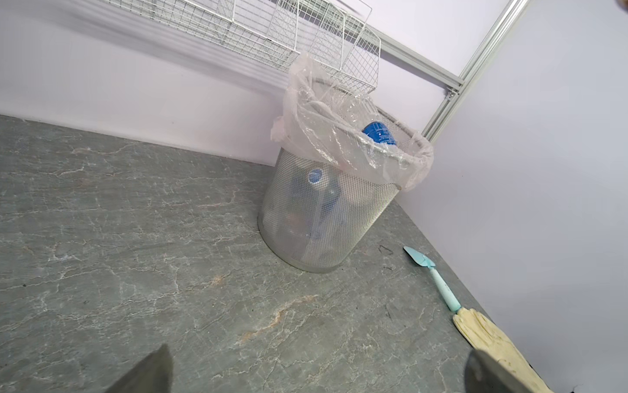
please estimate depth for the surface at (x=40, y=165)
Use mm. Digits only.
487
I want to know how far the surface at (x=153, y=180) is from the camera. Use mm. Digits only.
581
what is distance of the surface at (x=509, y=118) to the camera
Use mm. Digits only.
856
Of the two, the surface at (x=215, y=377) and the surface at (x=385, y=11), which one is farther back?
surface at (x=385, y=11)
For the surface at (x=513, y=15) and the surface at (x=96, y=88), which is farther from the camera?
surface at (x=513, y=15)
